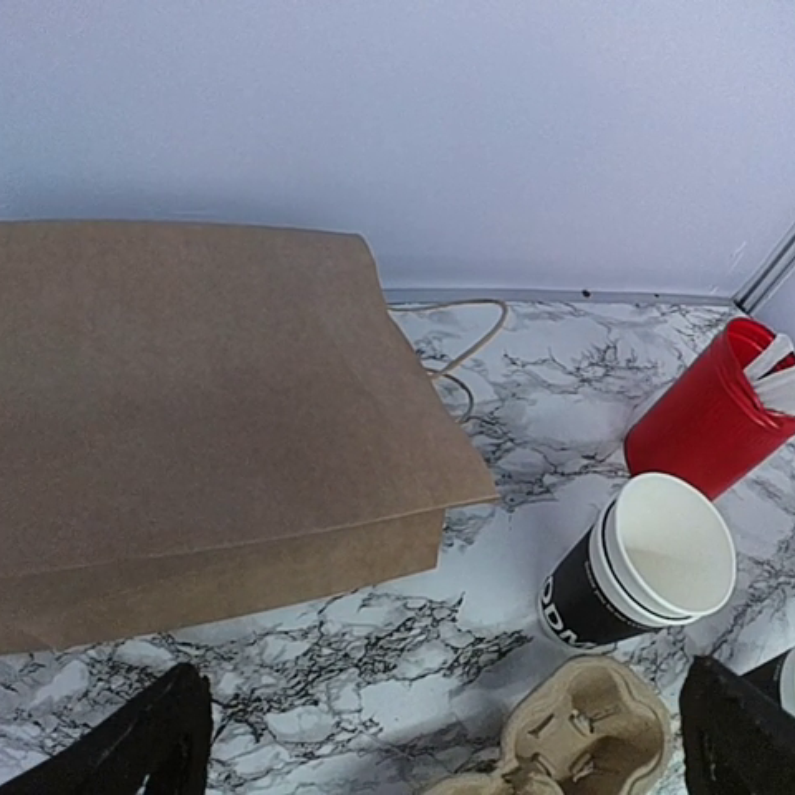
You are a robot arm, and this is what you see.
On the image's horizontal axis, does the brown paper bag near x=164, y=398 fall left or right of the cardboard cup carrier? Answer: Left.
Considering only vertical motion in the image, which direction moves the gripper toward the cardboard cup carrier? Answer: Down.
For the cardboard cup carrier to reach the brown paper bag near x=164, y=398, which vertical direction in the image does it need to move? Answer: Up.
